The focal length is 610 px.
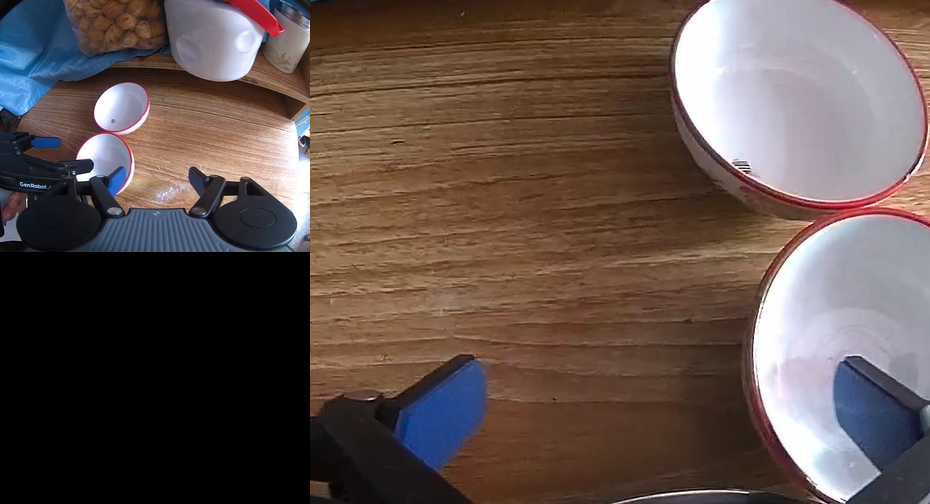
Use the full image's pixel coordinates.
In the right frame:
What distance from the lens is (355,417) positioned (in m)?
0.09

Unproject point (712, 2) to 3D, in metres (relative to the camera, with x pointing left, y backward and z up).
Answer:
(-0.029, -0.187, 0.081)

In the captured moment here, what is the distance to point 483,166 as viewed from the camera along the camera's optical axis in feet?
0.65

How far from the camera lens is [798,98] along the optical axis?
20.5 centimetres

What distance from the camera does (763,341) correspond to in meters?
0.16

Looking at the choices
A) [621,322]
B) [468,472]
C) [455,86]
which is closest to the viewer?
[468,472]

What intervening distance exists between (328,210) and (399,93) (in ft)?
0.16

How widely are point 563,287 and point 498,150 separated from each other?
0.05 metres

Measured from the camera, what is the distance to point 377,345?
0.17m

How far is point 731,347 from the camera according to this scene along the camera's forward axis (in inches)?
7.17

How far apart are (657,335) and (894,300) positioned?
7.2 centimetres

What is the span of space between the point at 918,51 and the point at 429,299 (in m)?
0.22

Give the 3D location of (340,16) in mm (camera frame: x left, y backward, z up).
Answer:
(114, -216, 92)

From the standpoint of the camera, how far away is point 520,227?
7.49 inches

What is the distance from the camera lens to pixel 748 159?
19.9 centimetres

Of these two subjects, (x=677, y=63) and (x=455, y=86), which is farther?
(x=455, y=86)

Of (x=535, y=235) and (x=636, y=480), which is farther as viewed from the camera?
(x=535, y=235)

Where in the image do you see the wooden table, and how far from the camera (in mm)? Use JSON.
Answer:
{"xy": [326, 187], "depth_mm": 189}
